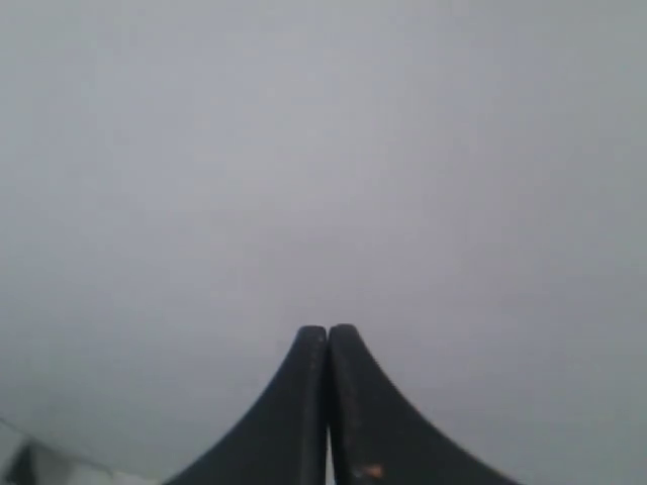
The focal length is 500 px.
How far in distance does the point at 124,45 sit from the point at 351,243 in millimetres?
251

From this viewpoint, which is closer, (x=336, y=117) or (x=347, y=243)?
(x=336, y=117)

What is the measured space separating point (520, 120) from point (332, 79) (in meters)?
0.14

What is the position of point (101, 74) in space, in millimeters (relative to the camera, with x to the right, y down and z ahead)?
(-184, -125, 420)

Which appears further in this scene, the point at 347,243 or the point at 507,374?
the point at 507,374

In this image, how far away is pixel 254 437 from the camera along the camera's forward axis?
2.85 inches

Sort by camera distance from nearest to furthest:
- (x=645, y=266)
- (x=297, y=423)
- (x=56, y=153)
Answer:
1. (x=297, y=423)
2. (x=645, y=266)
3. (x=56, y=153)

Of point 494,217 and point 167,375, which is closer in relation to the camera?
point 494,217

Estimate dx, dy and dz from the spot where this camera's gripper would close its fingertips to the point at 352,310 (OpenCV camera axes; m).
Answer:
(0.029, 0.053, 0.375)

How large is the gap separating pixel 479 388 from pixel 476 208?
0.21 m

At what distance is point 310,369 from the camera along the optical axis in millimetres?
94

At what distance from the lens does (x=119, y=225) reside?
49.6 centimetres

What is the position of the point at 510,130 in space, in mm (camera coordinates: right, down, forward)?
(140, -69, 373)

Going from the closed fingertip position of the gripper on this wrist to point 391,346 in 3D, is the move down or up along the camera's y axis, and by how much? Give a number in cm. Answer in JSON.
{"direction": "down", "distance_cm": 9.2}

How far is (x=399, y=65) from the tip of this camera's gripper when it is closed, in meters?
0.29

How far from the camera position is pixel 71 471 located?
2.392 feet

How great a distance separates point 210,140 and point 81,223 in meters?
0.18

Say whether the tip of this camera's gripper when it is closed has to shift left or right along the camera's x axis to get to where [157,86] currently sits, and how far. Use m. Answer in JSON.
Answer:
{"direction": "left", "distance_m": 0.138}

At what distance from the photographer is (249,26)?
37.7cm

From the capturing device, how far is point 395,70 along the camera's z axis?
0.37m

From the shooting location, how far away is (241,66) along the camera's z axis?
393 mm

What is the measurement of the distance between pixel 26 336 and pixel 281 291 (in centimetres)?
34.2

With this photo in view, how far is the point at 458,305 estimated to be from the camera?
475 millimetres

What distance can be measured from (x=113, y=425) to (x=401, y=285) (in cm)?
44.7

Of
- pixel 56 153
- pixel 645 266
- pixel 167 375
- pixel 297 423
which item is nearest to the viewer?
pixel 297 423

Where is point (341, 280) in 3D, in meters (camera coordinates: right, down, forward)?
(0.019, 0.055, 0.480)

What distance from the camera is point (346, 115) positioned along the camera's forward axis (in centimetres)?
39.7
